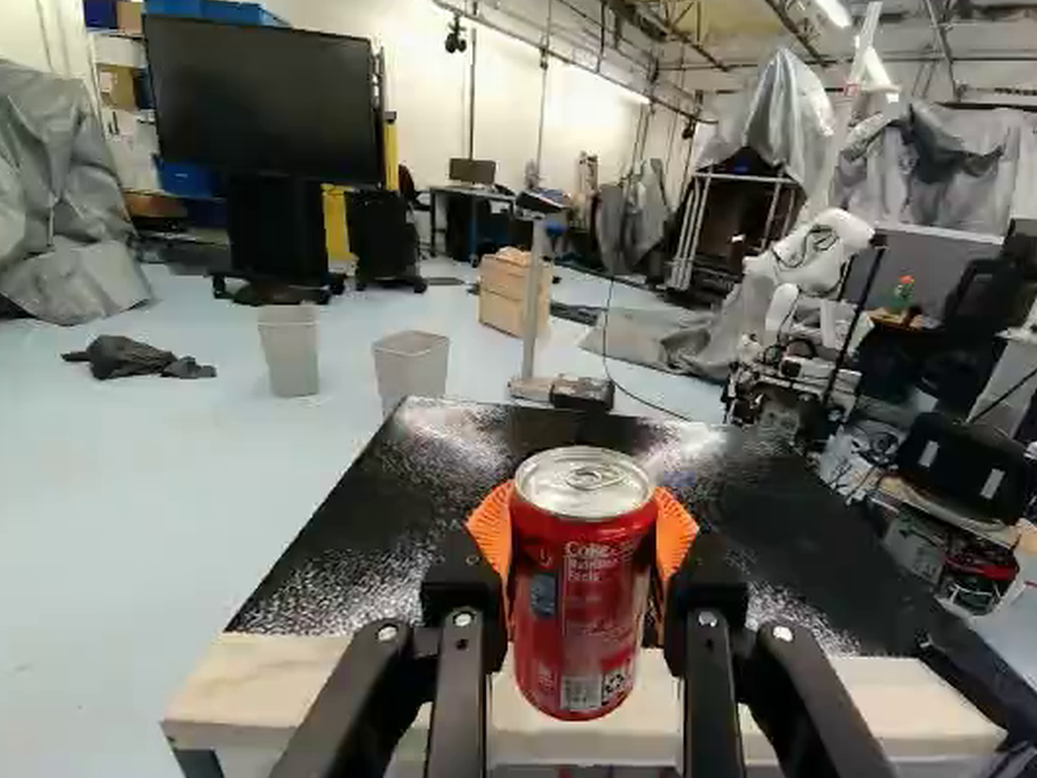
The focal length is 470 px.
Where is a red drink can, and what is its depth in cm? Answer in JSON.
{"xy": [580, 507], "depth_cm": 17.9}
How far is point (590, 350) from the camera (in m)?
3.69
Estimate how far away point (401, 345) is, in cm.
217.5
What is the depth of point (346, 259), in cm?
483.8
